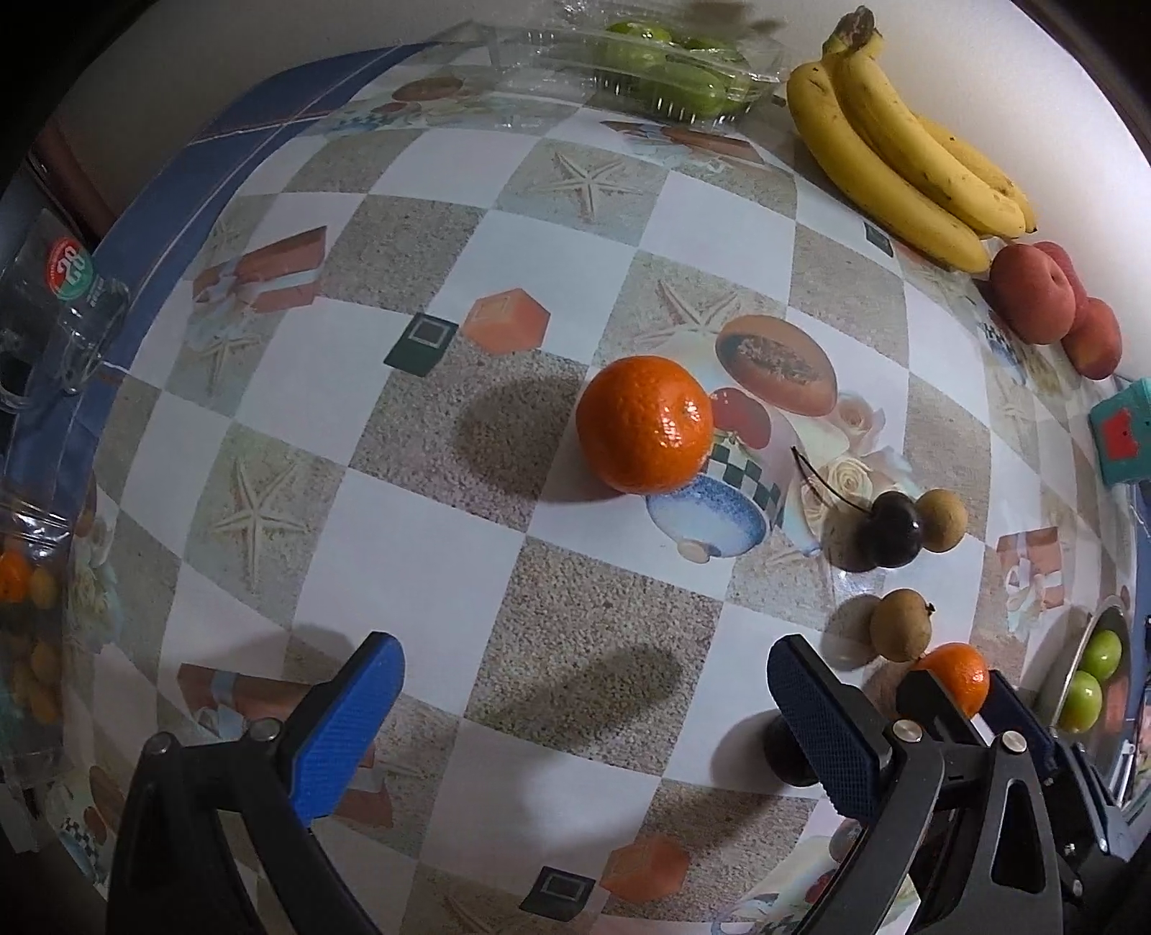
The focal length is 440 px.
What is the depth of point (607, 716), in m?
0.127
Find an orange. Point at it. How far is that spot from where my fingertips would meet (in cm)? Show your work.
Where the fingertips would meet: pixel (582, 621), depth: about 13.1 cm
Orange: pixel (645, 413), depth: about 10.9 cm
Forward = object depth - fingertip depth = 10.9 - 13.1 = -2.2 cm
Right of the fingertips: about 1.6 cm
Down from the fingertips: about -5.8 cm
Distance = sqrt(forward^2 + right^2 + down^2) = sqrt((-2.2)^2 + 1.6^2 + (-5.8)^2) = 6.4 cm
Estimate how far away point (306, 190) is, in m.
0.156
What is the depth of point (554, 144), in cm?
16.9
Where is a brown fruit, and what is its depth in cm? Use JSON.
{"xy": [901, 618], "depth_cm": 11.8}
